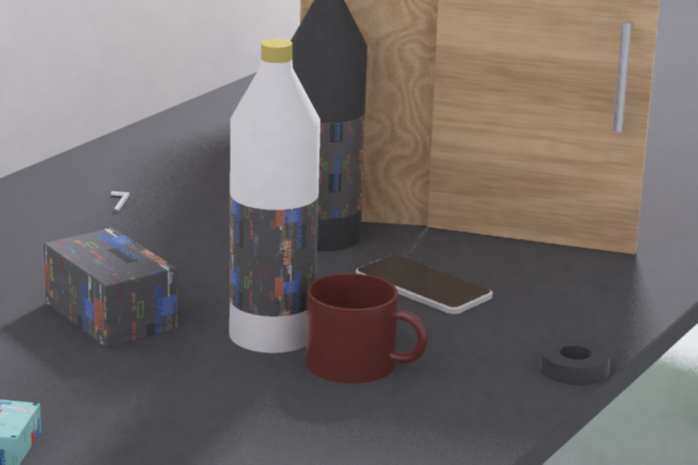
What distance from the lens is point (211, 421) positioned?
1.72 meters

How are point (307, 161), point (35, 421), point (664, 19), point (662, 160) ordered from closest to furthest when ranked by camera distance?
1. point (35, 421)
2. point (307, 161)
3. point (662, 160)
4. point (664, 19)

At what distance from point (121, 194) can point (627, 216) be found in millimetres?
612

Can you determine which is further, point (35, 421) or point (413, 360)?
point (413, 360)

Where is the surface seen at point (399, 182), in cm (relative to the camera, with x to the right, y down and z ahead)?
(6.0, -6.0, 217.5)

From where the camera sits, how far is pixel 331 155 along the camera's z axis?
6.778ft

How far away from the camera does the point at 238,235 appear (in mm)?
1828

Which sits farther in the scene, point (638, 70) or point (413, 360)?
point (638, 70)

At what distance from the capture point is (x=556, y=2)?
2040 millimetres

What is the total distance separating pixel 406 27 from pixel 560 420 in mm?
564

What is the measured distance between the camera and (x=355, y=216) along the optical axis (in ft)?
6.94

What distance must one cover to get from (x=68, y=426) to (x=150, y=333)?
0.674ft

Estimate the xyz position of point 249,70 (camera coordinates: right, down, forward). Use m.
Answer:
(-0.148, -0.239, 2.726)

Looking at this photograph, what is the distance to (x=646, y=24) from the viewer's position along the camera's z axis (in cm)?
202.1

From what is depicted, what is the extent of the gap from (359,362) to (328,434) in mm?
113

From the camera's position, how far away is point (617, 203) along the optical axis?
6.905 feet

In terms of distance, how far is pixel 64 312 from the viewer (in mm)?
1922
